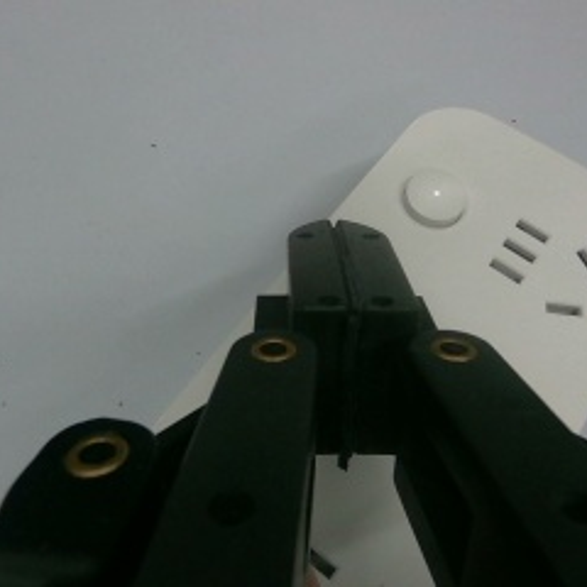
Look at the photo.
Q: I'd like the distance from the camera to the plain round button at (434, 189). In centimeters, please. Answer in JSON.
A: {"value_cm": 13}
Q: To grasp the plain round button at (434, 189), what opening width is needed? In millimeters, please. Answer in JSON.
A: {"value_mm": 15}
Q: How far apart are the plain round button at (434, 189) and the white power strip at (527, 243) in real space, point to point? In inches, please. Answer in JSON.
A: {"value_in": 1}
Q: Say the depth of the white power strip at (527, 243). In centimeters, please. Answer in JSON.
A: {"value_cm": 12}
